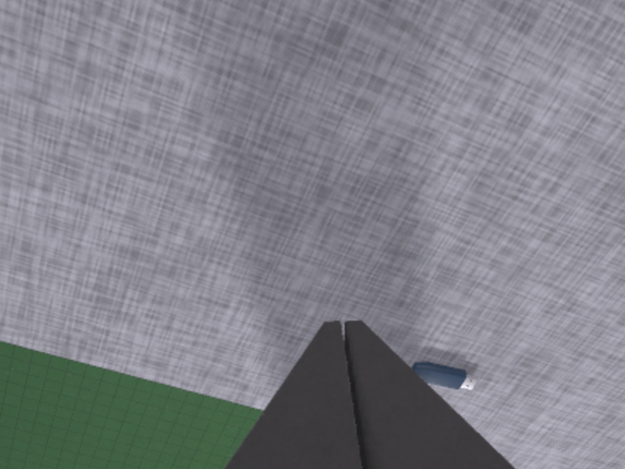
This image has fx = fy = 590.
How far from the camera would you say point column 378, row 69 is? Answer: 206 millimeters
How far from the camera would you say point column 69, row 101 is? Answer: 207 millimeters
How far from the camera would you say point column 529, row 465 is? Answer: 321 millimeters
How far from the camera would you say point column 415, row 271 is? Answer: 250 millimeters
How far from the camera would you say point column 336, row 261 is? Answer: 246 millimeters
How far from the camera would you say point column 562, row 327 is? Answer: 270 millimeters
